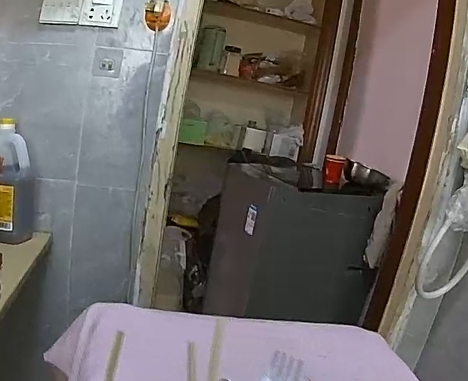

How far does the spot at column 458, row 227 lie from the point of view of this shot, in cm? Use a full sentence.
The image puts the spot at column 458, row 227 at a depth of 93.9 centimeters.

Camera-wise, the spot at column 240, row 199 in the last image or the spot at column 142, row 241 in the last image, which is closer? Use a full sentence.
In the depth comparison of the spot at column 240, row 199 in the last image and the spot at column 142, row 241 in the last image, the closer one is the spot at column 142, row 241 in the last image.

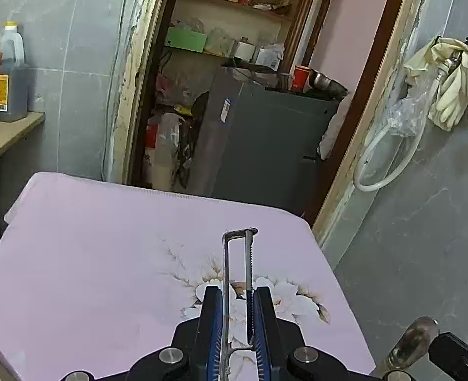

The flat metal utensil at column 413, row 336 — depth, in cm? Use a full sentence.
The distance from the camera to the flat metal utensil at column 413, row 336 is 13.7 centimeters.

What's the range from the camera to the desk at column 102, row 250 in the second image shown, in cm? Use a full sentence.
Looking through the camera, the desk at column 102, row 250 in the second image shown is about 36.3 centimeters away.

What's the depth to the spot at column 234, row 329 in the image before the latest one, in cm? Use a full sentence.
The camera sees the spot at column 234, row 329 in the image before the latest one at a depth of 61.6 centimeters.

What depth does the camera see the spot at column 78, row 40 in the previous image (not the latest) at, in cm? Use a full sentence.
In camera coordinates, the spot at column 78, row 40 in the previous image (not the latest) has a depth of 82.7 centimeters.

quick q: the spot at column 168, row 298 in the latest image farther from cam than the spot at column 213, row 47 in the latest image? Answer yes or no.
No

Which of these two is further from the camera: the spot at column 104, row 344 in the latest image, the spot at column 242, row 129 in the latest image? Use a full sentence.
Checking the spot at column 104, row 344 in the latest image against the spot at column 242, row 129 in the latest image, the farther from the camera turns out to be the spot at column 242, row 129 in the latest image.

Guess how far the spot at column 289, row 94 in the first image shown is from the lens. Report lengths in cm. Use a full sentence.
The depth of the spot at column 289, row 94 in the first image shown is 236.1 centimeters.

